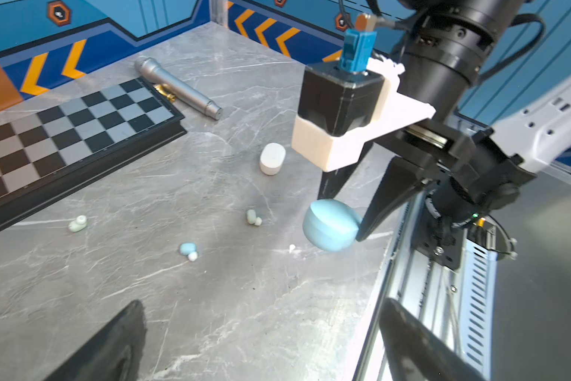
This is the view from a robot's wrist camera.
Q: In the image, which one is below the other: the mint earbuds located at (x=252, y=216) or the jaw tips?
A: The jaw tips
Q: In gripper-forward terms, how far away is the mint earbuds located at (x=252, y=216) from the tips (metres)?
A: Approximately 0.253 metres
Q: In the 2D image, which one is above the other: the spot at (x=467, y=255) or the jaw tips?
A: The spot at (x=467, y=255)
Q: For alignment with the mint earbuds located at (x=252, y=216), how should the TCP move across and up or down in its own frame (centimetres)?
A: Left: 1.2 centimetres, then down: 14.5 centimetres
